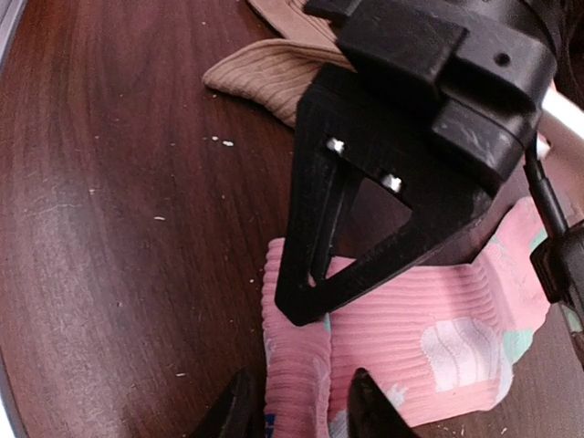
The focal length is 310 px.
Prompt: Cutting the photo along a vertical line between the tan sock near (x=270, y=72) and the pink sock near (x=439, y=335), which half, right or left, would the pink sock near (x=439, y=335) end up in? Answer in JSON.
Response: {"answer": "right"}

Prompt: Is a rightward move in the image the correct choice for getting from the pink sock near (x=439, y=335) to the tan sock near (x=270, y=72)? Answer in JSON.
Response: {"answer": "no"}

